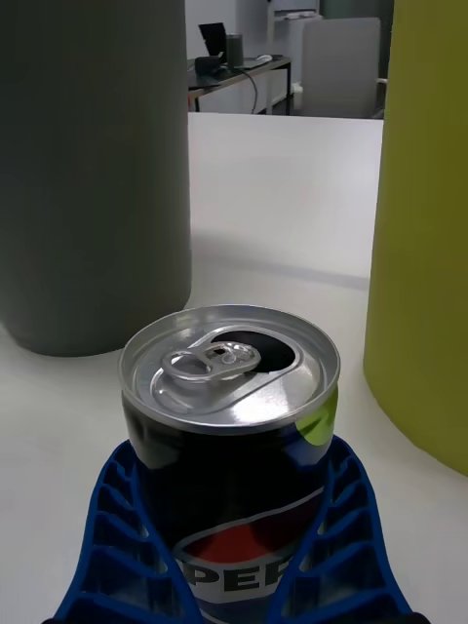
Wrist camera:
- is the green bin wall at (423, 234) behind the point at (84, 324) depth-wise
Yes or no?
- no
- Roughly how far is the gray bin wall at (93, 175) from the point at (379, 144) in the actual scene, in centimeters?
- ~58.9 centimeters
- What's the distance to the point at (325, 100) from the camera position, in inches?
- The camera is 83.1 inches from the point at (325, 100).
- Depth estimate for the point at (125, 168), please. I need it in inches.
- Its depth is about 8.4 inches.
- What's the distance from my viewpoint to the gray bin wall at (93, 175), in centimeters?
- It's 20.3 centimeters away.
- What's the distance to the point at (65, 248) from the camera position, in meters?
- 0.220 meters or so.
